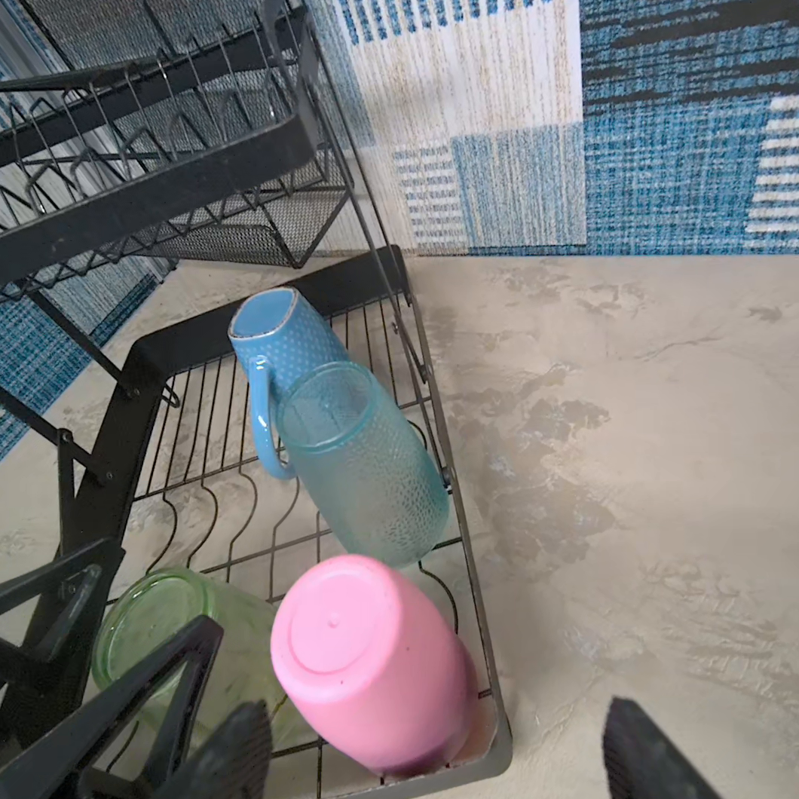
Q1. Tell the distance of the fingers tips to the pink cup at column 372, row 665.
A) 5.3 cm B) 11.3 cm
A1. B

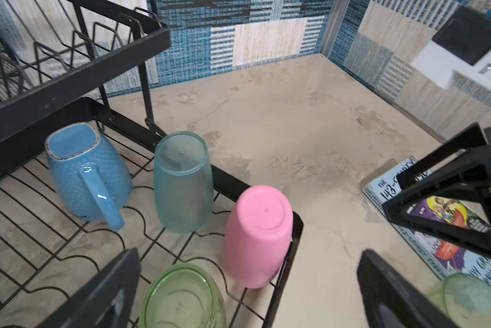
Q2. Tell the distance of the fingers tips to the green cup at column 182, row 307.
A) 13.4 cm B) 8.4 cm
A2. A

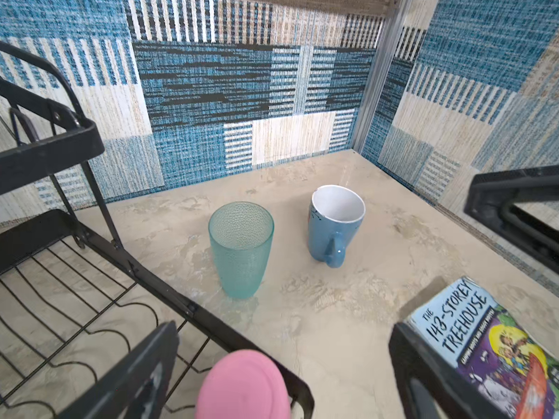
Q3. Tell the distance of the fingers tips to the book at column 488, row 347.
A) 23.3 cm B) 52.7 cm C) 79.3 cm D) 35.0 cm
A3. D

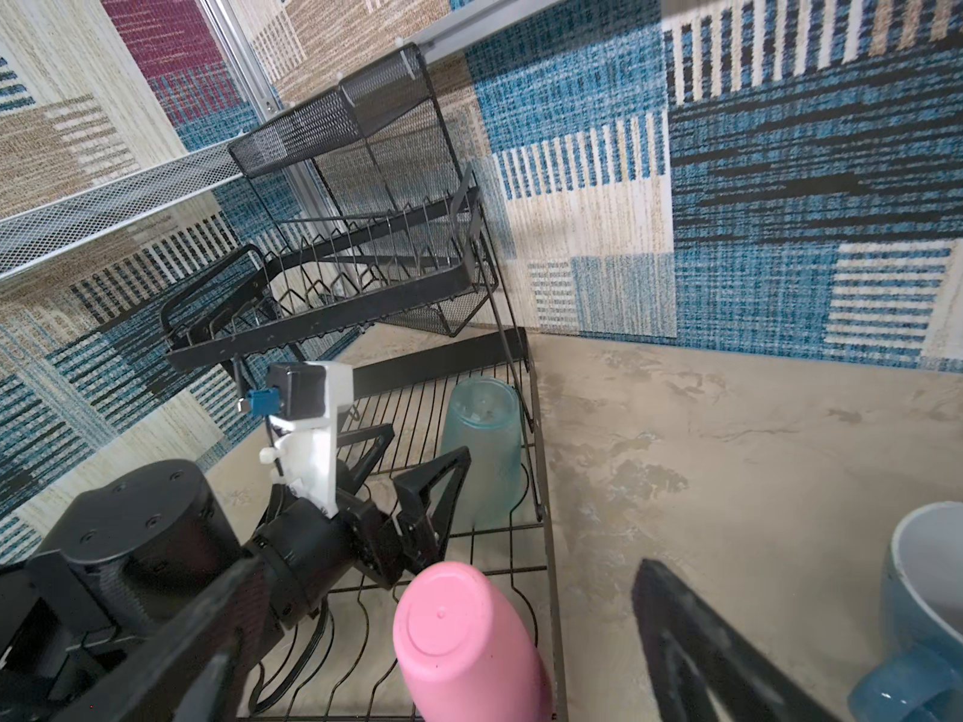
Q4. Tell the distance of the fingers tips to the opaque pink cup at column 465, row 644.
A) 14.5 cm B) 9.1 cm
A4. A

